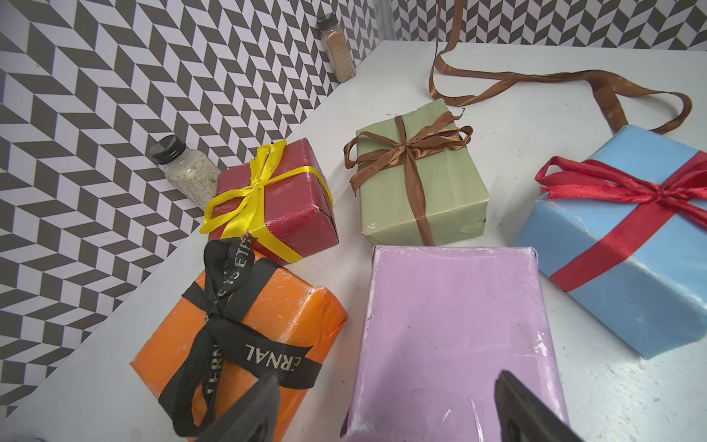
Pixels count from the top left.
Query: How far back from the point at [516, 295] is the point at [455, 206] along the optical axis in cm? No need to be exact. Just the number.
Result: 7
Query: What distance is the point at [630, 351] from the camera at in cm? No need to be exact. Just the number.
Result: 21
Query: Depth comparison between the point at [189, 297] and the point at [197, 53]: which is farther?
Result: point at [197, 53]
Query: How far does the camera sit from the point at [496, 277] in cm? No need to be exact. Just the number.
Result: 19
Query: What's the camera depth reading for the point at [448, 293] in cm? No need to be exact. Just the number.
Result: 19
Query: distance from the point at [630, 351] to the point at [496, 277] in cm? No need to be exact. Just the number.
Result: 14
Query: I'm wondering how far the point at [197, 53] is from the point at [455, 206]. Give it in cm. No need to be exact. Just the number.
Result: 44
